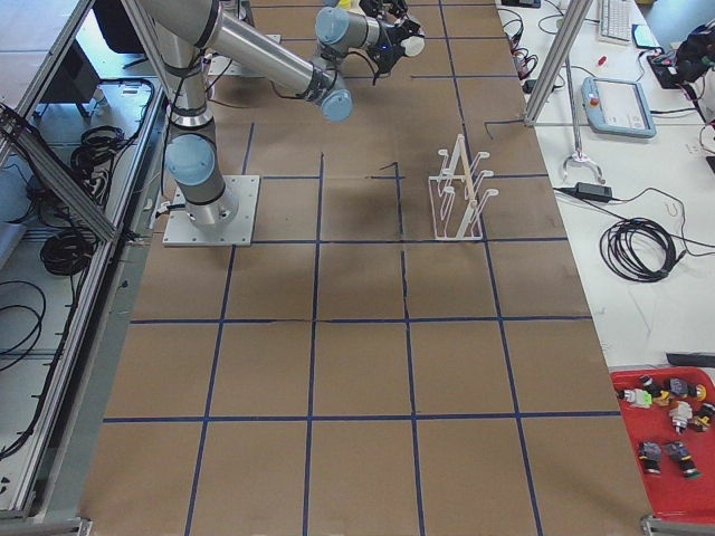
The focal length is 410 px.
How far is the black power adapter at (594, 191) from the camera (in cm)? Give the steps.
Actual span ~ 11.4 cm
Edges: (576, 188), (611, 194)
Span in pixels = sqrt((611 - 576)**2 + (194 - 188)**2) = 36 px
Depth = focal length * actual span / span in pixels = 410 * 11.4 / 36 = 129.8 cm
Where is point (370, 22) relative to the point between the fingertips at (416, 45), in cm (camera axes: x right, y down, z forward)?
-13.5, 3.3, -16.6
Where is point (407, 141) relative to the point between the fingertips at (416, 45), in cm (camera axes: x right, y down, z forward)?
0.1, 20.9, 21.2
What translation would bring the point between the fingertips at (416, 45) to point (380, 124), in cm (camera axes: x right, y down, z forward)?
-8.7, 14.0, 25.2
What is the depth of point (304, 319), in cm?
106.3
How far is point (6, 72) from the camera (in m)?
1.515
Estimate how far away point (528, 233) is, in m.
1.186
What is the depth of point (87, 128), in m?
2.316
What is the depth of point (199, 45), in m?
0.781
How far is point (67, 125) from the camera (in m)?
2.351
